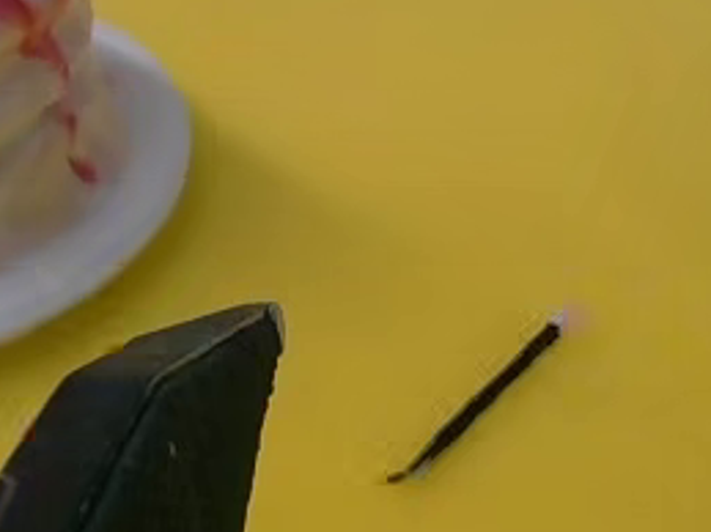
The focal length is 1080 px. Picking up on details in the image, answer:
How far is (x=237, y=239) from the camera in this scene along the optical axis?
0.260m

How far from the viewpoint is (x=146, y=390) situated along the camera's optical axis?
7.7 centimetres

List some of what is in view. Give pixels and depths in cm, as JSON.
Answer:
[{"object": "match", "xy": [479, 399], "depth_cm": 22.4}]

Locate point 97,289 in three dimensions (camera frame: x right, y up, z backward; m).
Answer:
(-0.053, -0.005, -0.240)

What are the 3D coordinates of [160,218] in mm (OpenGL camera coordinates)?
(-42, 11, -250)

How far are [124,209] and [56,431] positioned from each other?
18.0cm

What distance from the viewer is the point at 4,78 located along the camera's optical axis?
218mm

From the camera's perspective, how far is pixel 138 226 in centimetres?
24.8

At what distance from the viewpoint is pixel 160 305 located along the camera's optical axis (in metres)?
0.249

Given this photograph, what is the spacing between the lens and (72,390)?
79mm

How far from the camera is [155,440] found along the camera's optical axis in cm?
7.5

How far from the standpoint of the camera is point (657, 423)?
0.219 meters
